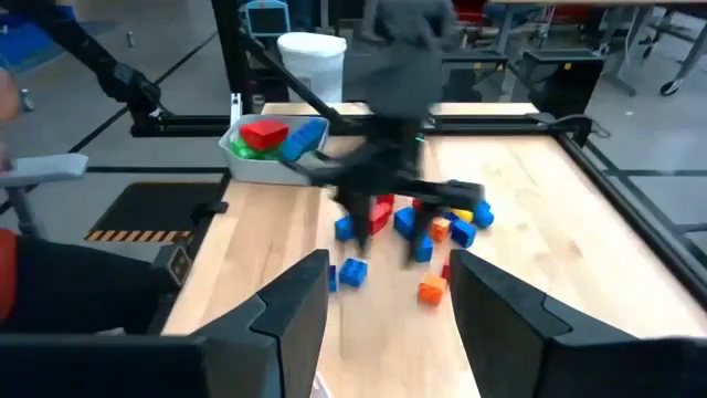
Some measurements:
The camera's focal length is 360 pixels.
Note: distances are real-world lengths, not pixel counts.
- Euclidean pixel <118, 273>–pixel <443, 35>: 35.7 in.
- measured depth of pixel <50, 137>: 106.9 in.
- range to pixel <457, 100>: 98.9 in.
